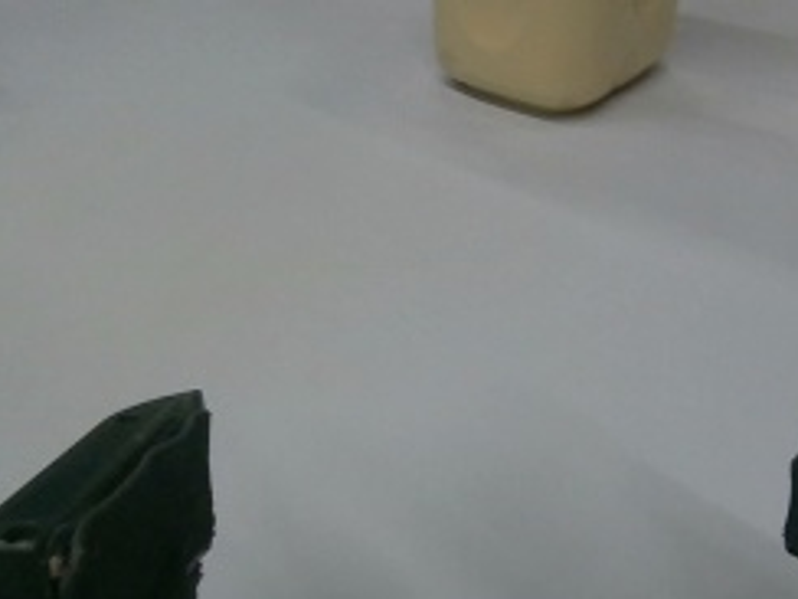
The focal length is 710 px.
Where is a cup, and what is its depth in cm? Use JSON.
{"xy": [551, 44], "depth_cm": 26.0}
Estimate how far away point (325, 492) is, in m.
0.167
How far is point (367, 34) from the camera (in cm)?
36.5
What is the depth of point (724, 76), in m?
0.300
